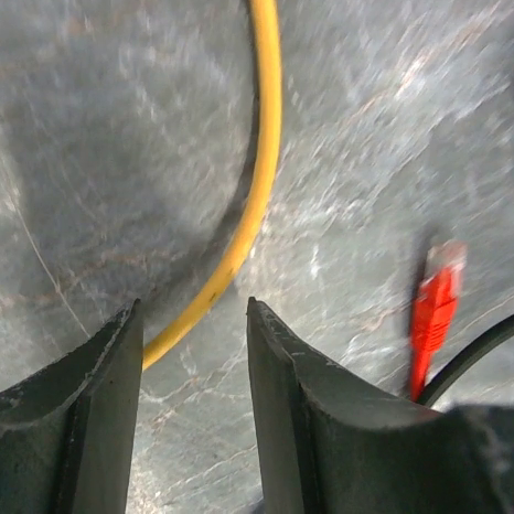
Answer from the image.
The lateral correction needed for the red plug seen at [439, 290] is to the right.
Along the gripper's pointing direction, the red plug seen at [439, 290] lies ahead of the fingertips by 14 millimetres.
